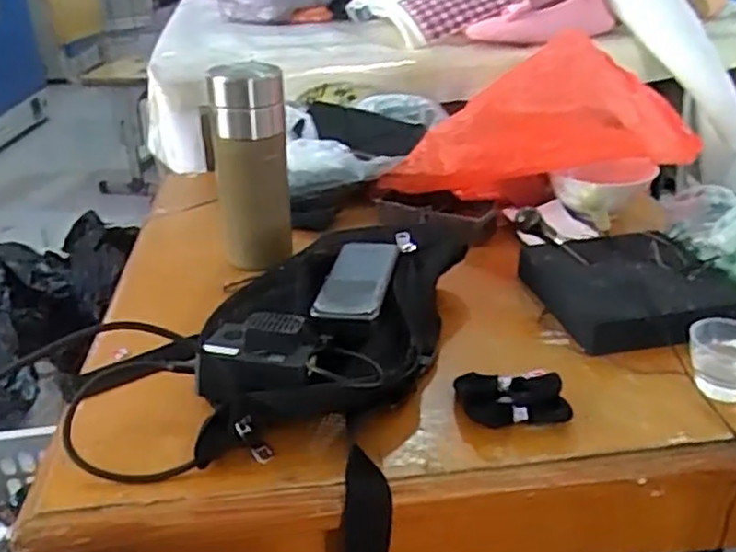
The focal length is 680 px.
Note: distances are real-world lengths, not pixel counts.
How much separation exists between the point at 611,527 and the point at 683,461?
0.228 feet

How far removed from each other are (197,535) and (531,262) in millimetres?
380

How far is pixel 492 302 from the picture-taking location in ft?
2.07

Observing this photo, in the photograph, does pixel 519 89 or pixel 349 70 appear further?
pixel 349 70

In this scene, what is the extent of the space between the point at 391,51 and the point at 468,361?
56.0 cm

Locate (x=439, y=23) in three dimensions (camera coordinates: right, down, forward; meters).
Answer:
(0.108, -0.380, 1.027)

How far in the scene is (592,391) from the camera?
19.82 inches

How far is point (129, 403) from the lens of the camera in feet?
1.65

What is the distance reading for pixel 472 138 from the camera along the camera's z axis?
74.0 centimetres

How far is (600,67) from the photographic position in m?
0.71

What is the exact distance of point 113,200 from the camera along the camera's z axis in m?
2.34

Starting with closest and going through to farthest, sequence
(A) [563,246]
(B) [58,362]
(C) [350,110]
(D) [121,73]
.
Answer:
(A) [563,246] → (C) [350,110] → (B) [58,362] → (D) [121,73]

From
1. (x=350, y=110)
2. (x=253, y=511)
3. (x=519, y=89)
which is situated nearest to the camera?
(x=253, y=511)

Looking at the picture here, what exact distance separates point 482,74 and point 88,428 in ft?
2.38

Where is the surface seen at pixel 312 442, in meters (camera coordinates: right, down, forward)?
(-0.038, 0.113, 0.465)

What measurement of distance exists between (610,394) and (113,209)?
212.6 centimetres

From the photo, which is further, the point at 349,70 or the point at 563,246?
the point at 349,70

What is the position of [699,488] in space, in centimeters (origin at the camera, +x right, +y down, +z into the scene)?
(22.4, 14.3, 46.1)

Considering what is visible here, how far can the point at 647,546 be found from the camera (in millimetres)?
502

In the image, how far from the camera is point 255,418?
46.2cm

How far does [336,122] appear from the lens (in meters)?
0.89

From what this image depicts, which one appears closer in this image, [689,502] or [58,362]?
[689,502]

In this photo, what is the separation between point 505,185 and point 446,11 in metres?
0.38
